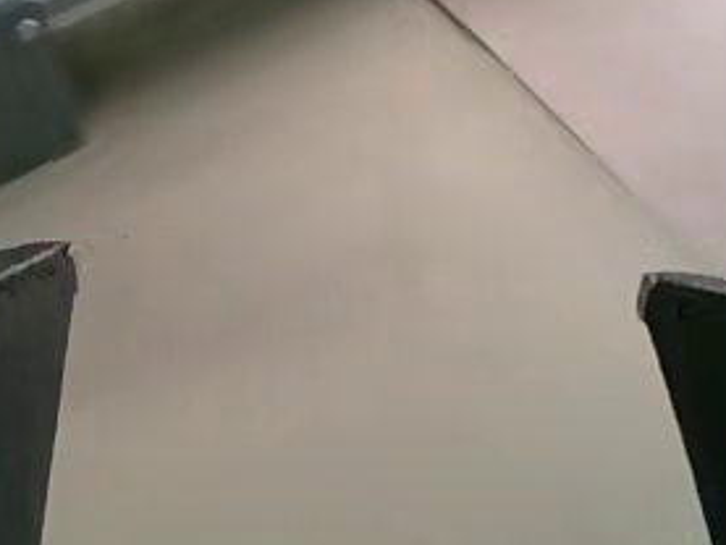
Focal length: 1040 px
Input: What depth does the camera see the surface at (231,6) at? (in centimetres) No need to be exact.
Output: 45
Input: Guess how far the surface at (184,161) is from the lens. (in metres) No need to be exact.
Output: 0.39
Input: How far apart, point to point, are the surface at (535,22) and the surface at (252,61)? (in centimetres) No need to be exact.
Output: 12
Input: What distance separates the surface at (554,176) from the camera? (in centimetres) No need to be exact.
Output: 37
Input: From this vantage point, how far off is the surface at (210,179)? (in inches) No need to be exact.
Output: 15
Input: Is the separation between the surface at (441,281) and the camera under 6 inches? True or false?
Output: False.
